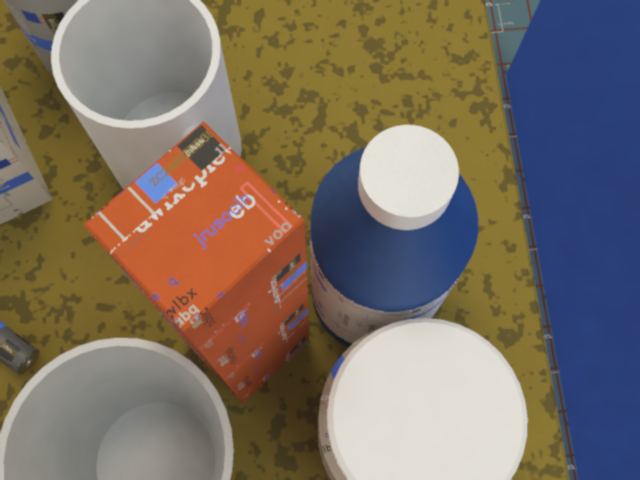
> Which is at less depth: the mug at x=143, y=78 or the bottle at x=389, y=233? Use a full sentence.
From the camera's viewpoint, the closer of the mug at x=143, y=78 and the bottle at x=389, y=233 is the bottle.
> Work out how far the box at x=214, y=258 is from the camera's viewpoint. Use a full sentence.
In this image, the depth of the box at x=214, y=258 is roughly 220 mm.
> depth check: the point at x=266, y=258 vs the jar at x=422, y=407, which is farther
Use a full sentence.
Ranking the point at x=266, y=258 and the jar at x=422, y=407 by depth, the farther comes out as the jar at x=422, y=407.
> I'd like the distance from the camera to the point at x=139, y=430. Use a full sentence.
The point at x=139, y=430 is at a depth of 387 mm.
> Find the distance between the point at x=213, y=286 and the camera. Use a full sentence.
The camera sees the point at x=213, y=286 at a depth of 218 mm.
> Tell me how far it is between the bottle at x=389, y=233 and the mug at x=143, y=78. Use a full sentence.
The Euclidean distance from the bottle at x=389, y=233 to the mug at x=143, y=78 measures 198 mm.
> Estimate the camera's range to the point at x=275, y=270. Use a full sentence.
The camera sees the point at x=275, y=270 at a depth of 242 mm.
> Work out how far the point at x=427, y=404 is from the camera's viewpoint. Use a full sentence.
The point at x=427, y=404 sits 296 mm from the camera.
